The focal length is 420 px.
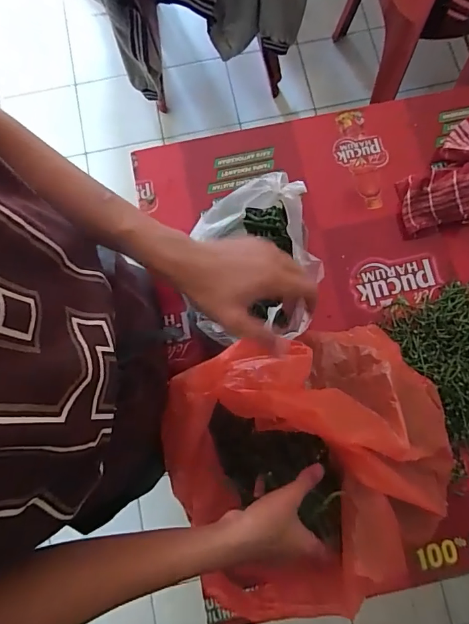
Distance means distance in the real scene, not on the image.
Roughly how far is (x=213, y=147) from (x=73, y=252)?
473 millimetres

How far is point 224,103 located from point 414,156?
3.715 ft

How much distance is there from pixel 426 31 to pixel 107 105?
1225 millimetres

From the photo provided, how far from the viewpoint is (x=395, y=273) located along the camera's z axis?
2.360ft

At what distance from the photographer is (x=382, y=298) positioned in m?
0.72

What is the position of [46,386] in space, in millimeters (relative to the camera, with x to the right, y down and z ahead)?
(-123, 48, 290)

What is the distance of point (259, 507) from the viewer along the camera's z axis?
1.490 ft

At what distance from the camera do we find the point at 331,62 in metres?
1.62

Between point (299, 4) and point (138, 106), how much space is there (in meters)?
0.82

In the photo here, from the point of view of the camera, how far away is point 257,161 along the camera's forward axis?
0.75 m

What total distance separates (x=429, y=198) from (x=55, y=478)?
0.67 m

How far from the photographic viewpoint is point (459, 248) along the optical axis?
0.72 m

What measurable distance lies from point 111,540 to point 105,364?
0.615 ft

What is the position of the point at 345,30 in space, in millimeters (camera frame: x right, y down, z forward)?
(425, -1086, 1492)

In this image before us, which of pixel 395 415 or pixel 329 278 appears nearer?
pixel 395 415

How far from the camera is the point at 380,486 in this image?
0.49m

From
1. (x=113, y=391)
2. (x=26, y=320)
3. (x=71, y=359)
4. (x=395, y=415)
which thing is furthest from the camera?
(x=395, y=415)

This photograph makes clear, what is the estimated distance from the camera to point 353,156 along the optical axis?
0.75 meters

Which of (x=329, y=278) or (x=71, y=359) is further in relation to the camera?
(x=329, y=278)

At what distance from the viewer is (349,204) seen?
0.74 m

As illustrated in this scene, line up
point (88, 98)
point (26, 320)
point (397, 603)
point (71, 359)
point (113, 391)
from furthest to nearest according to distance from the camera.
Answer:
point (88, 98), point (397, 603), point (113, 391), point (71, 359), point (26, 320)

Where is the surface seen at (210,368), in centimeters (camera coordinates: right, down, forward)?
(-2.7, 6.6, 51.2)

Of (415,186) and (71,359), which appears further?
(415,186)
